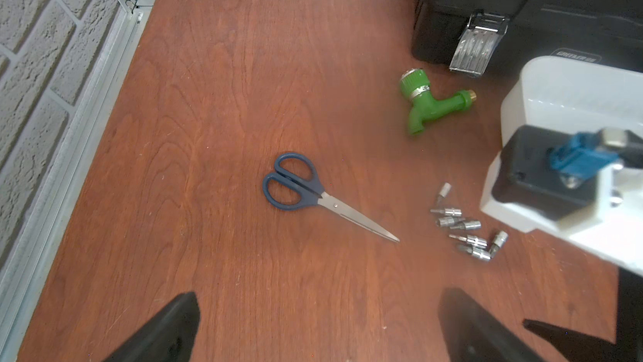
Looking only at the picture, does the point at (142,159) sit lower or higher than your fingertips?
higher
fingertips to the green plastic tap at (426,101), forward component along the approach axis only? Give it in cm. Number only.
27.5
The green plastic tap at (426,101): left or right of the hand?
right
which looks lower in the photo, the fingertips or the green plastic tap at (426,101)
the fingertips
